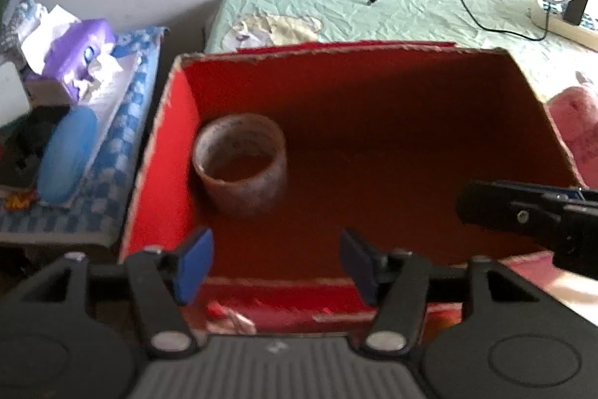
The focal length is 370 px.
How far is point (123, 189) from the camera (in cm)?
41.1
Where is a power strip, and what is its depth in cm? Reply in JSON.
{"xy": [578, 35], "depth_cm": 47.6}
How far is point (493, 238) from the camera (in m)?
0.292
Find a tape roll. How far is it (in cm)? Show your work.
Location: (239, 157)
Edges: (235, 115), (245, 216)
Apparent size = √((245 − 235)² + (216 − 115)²) = 101 px
Actual size ≈ 9.6 cm
Distance = focal length × actual size ÷ apparent size = 370 × 9.6 ÷ 101 = 35.2 cm
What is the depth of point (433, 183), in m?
0.344
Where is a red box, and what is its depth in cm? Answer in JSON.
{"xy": [387, 128], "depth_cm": 35.6}
